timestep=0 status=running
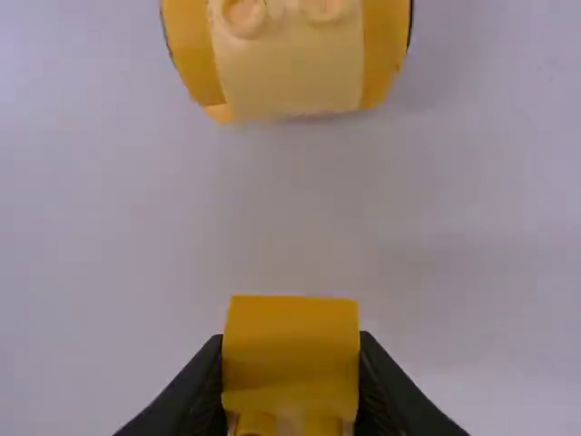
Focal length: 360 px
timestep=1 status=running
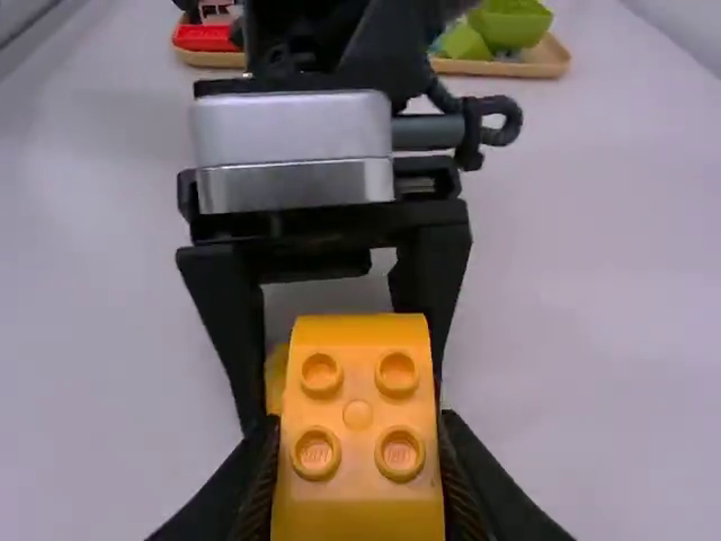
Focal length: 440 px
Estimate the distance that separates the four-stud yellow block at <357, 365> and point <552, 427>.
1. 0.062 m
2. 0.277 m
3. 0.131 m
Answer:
3.
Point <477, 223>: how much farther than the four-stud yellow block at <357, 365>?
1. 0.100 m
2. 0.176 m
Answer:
2.
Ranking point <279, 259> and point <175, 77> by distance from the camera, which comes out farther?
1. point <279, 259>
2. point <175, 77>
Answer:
2.
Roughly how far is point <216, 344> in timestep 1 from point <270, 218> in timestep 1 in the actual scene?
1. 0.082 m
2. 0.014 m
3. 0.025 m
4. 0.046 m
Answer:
4.
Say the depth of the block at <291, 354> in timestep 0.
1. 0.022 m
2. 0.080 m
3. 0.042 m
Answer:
2.
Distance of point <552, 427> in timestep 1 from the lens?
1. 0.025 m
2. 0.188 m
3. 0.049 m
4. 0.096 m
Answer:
2.
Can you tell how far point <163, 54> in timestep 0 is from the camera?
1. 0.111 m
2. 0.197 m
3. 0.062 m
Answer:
1.
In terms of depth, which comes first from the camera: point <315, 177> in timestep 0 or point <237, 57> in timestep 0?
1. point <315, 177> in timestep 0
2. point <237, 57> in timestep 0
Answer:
2.
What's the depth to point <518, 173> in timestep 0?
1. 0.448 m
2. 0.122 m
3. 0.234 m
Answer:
2.
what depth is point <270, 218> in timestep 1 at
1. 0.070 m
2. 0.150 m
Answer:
2.
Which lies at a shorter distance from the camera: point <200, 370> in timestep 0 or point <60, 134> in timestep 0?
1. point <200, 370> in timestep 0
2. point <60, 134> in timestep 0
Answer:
1.
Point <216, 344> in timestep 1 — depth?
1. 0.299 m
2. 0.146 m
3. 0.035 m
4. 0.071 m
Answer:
2.
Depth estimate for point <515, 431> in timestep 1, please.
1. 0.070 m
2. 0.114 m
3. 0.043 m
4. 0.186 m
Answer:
4.
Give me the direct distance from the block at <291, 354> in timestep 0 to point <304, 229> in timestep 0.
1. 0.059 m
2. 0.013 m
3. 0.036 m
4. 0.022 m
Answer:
1.
